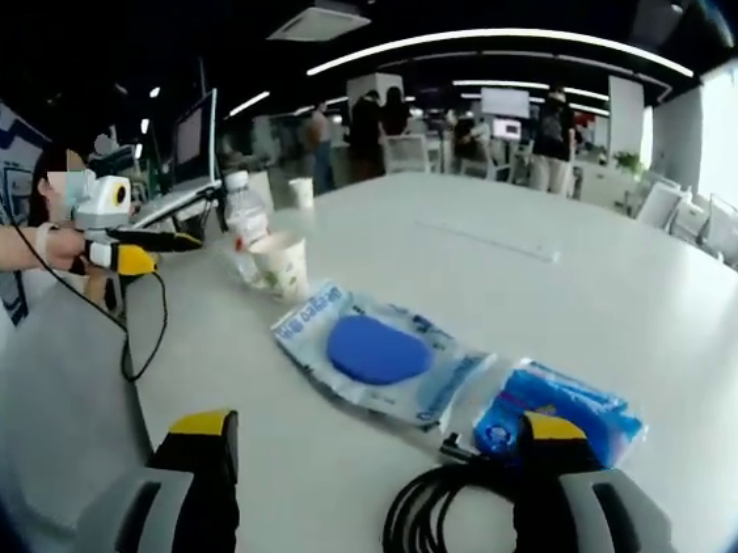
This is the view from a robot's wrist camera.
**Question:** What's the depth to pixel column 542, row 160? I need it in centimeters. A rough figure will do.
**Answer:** Roughly 209 cm

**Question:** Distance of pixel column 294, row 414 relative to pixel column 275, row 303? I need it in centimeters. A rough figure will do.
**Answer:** Roughly 18 cm

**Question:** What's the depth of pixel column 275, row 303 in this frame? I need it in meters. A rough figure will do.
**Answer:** Roughly 0.36 m

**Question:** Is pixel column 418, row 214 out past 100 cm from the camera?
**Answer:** No

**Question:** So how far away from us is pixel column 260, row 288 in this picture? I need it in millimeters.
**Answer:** Roughly 404 mm

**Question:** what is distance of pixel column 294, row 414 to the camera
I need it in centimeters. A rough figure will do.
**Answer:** Roughly 21 cm

